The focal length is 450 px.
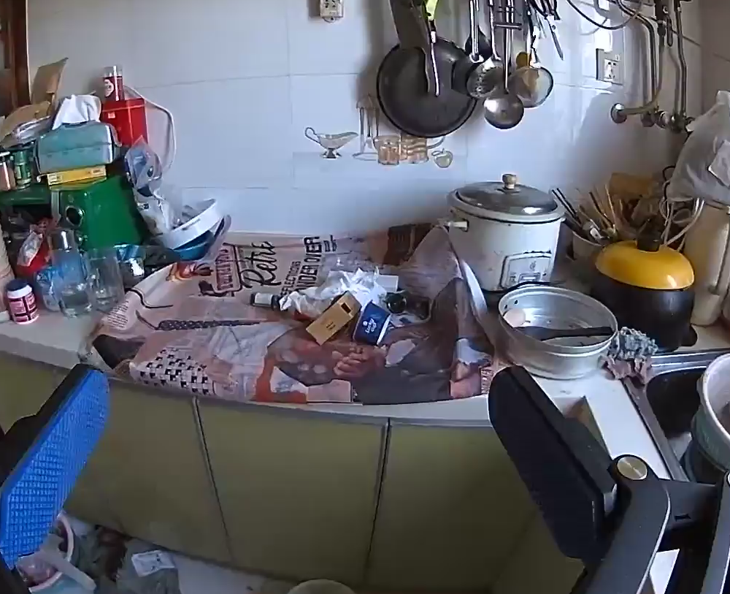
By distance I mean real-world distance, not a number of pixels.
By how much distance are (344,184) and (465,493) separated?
30.17 inches

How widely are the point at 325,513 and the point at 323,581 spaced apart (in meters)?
0.23

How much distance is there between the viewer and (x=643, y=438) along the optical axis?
54.5 centimetres

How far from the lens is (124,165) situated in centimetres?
91.5

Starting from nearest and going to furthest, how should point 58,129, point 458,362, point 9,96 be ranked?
point 458,362 < point 58,129 < point 9,96

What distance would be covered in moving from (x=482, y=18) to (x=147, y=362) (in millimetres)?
978

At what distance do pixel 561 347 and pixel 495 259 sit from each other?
243 mm

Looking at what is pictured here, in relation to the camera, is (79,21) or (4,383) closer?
(4,383)

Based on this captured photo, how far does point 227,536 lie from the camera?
3.103 ft

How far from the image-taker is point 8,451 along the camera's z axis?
0.216 feet

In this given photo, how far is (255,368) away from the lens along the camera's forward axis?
70.7 cm

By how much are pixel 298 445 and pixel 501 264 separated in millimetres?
500

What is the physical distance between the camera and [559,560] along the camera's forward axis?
0.64 metres

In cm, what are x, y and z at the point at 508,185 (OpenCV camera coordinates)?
(30.2, -22.0, 87.7)

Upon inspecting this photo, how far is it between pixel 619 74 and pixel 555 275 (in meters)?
0.54

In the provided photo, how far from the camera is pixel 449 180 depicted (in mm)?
1075

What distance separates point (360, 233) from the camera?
3.784 feet

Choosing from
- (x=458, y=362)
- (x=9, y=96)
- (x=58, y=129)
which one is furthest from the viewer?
(x=9, y=96)

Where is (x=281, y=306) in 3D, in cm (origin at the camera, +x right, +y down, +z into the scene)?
(-15.5, 1.8, 83.0)

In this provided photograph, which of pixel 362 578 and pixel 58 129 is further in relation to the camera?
pixel 362 578

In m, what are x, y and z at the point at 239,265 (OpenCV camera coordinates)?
(-0.312, -0.076, 1.083)

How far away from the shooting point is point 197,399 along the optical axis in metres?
0.73

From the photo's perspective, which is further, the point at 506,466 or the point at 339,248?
the point at 339,248
